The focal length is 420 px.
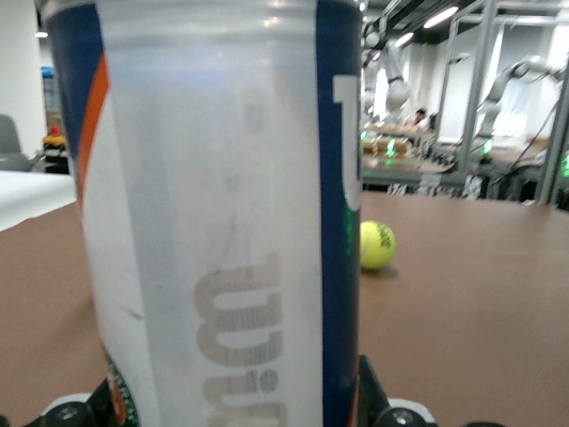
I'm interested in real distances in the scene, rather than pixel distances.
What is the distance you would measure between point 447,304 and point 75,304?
0.418 meters

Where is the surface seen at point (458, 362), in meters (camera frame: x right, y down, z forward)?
(0.156, 0.134, 0.370)

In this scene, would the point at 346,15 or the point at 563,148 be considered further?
the point at 563,148

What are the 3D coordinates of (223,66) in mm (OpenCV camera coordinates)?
(-11, -27, 76)

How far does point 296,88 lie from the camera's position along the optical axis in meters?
0.081

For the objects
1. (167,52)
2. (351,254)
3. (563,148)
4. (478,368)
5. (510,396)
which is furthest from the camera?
(563,148)

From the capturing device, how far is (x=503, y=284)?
0.566m

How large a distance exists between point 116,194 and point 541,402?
369mm

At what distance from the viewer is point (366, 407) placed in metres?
0.123

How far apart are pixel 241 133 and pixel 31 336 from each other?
1.243ft

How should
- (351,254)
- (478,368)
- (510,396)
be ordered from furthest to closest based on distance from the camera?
(478,368), (510,396), (351,254)

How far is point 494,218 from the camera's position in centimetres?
97.1

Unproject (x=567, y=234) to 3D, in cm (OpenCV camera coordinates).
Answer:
(58.4, 4.3, 86.3)

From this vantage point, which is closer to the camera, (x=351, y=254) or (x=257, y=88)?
(x=257, y=88)

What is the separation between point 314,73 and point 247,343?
0.189 feet

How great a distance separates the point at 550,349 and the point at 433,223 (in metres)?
0.498

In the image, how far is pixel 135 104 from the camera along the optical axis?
0.252ft

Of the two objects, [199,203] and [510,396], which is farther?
[510,396]

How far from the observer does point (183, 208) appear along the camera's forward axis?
81 millimetres

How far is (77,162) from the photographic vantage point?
86mm

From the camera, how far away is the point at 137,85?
0.076 meters

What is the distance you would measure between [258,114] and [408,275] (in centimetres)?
53.6

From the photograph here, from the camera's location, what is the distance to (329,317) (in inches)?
3.80
